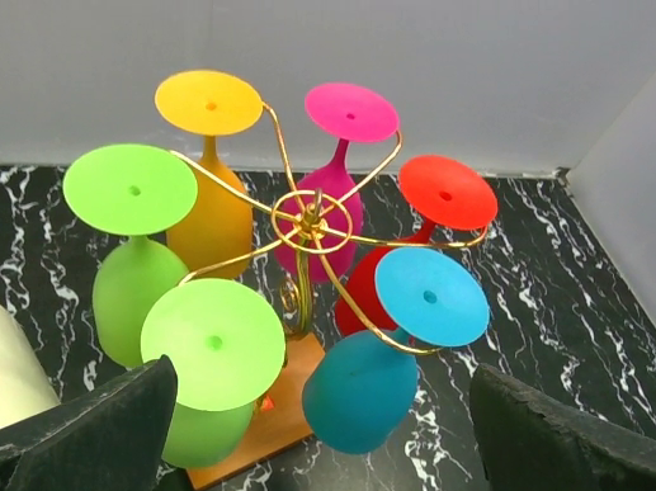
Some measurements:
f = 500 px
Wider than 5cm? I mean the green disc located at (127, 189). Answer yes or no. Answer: Yes
